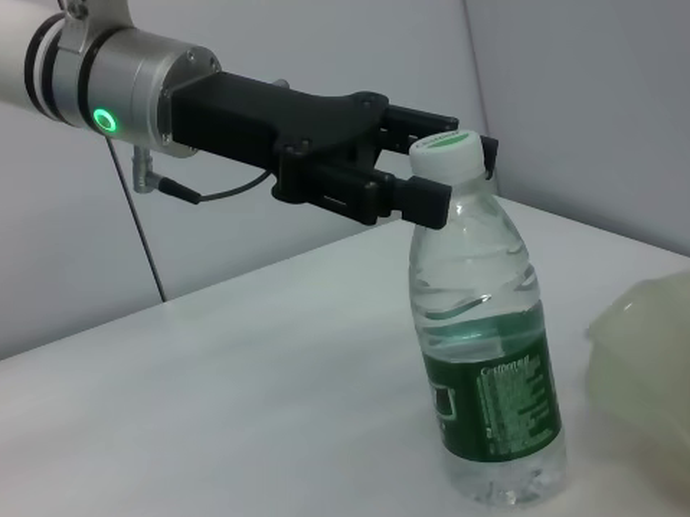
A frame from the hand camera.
<question>Which one is closer up, the bottle at <487, 346> or the spot at pixel <163, 314>?</question>
<answer>bottle at <487, 346></answer>
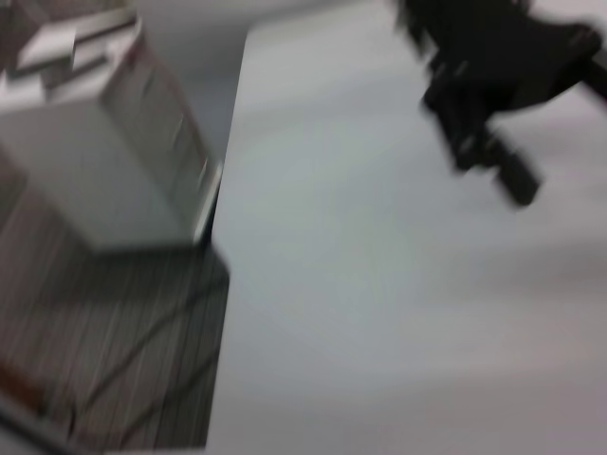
<question>Which one is closer up, the spot at pixel <88, 330> or the spot at pixel <122, 157>?</question>
<answer>spot at pixel <122, 157></answer>
